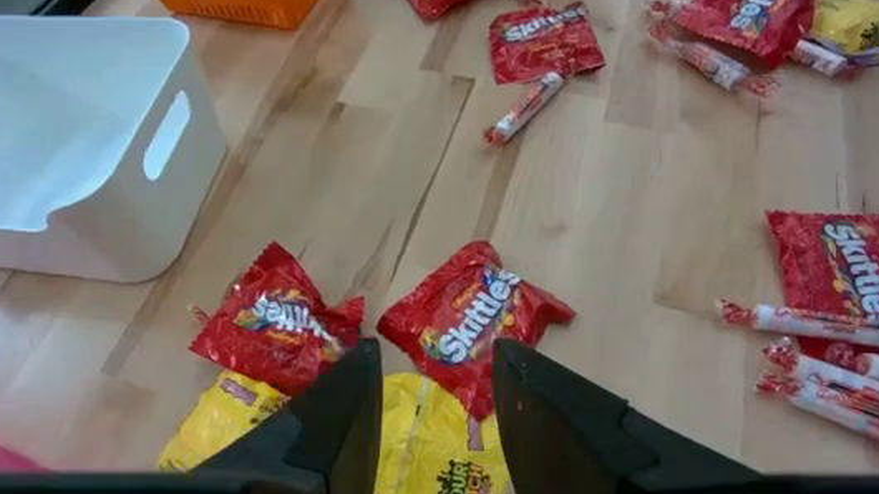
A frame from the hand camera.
(1) Which is positioned closer to the gripper's fingertips, the red candy packet at <471, 305> or the red sweet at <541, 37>?
Solution: The red candy packet.
(2) Which horizontal direction should the white bin at <40, 145> be moved so that it is in the centre of the image, not off to one side?
Solution: Right.
(3) down or up in the image to keep the gripper away from the yellow packet at <239, 401>?
Solution: Up.
(4) Left or right: which way does the red sweet travel to reach the yellow packet at <239, 401> in this shot?
Solution: Left.
